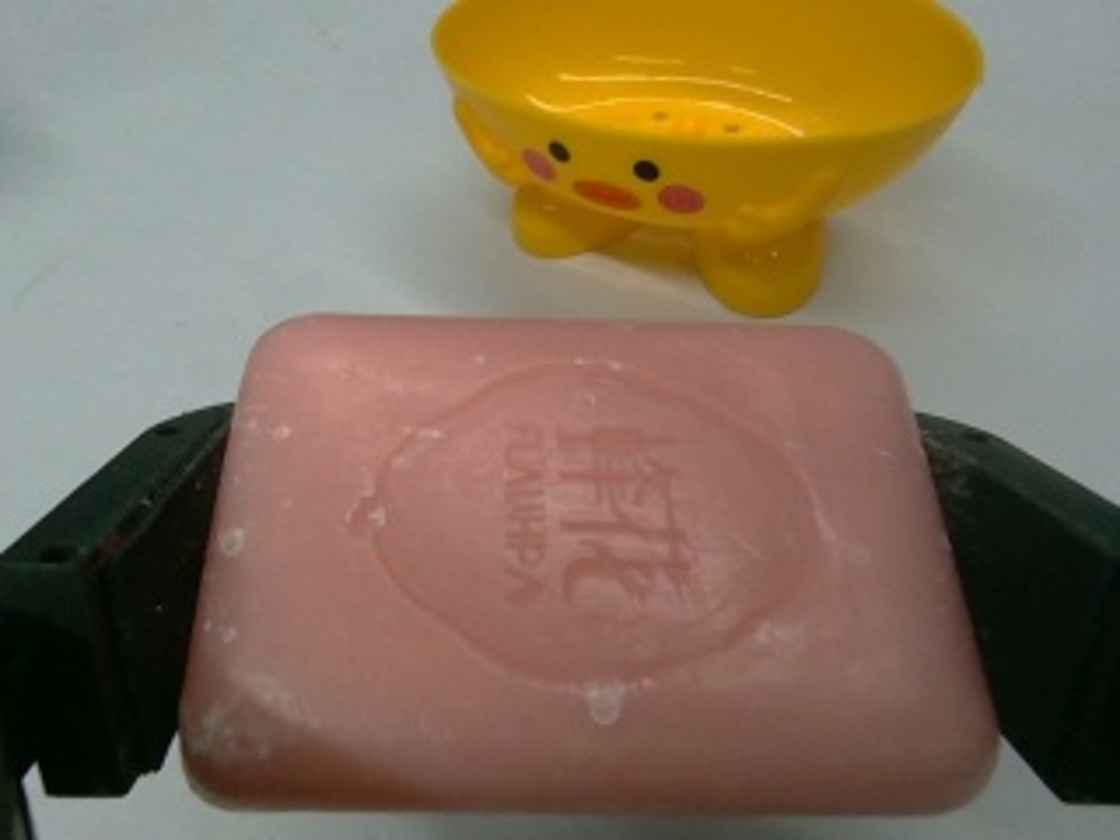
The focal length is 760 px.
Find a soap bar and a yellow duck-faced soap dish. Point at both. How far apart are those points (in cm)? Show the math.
Soap bar: pixel (582, 596), depth ≈ 7.0 cm
Yellow duck-faced soap dish: pixel (712, 117), depth ≈ 20.0 cm
Offset across the image ≈ 10.8 cm
Depth offset = 20.0 − 7.0 = 13.0 cm
Total distance = √(offset across the image² + depth offset²) = √(10.8² + 13.0²) = 16.9 cm
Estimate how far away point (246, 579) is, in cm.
7.1
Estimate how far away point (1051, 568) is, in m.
0.068
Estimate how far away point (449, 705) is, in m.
0.066
